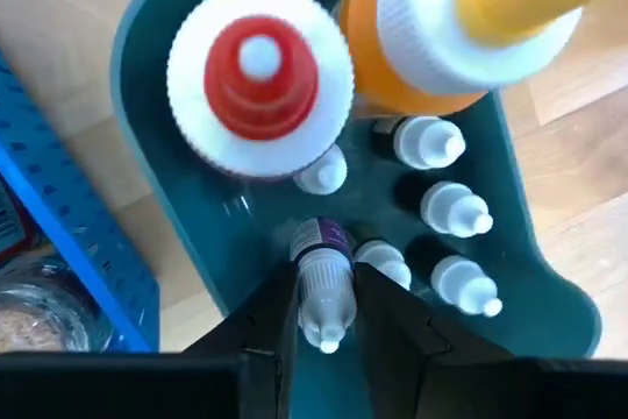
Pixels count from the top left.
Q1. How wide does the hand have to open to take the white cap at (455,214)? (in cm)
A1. 1.7 cm

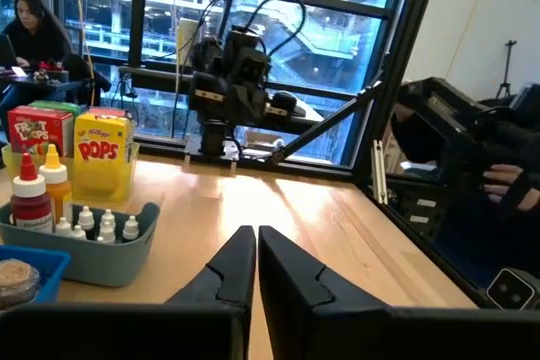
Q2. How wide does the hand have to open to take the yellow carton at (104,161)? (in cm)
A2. 8.5 cm

